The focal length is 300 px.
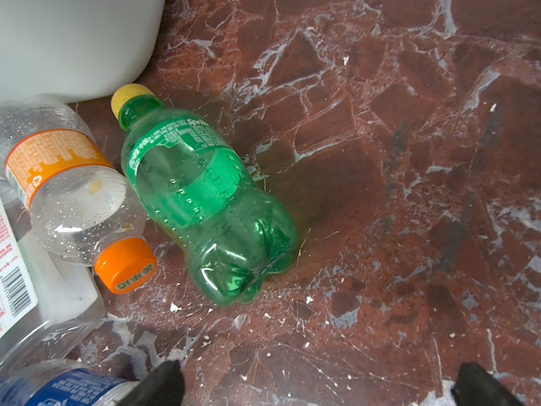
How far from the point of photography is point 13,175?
0.737ft

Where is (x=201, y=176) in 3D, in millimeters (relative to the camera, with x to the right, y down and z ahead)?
(-36, -13, 171)

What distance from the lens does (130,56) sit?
0.254 m

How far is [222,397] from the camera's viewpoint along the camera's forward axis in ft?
0.655

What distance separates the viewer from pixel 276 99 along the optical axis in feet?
0.752

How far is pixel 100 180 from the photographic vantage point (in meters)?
0.218

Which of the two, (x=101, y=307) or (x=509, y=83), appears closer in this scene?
(x=509, y=83)

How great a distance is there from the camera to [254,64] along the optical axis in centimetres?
24.3

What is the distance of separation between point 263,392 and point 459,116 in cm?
20.2

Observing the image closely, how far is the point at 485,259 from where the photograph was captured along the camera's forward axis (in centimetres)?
15.5

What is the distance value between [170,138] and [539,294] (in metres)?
0.217

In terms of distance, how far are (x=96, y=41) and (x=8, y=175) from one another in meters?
0.103

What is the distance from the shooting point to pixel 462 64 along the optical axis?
0.181 meters

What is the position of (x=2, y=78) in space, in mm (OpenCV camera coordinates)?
(-176, -78, 232)

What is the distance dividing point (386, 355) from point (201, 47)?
0.850 ft

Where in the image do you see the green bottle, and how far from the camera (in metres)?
(198, 200), 0.167 metres

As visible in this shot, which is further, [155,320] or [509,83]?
[155,320]

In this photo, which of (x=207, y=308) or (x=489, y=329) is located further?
(x=207, y=308)
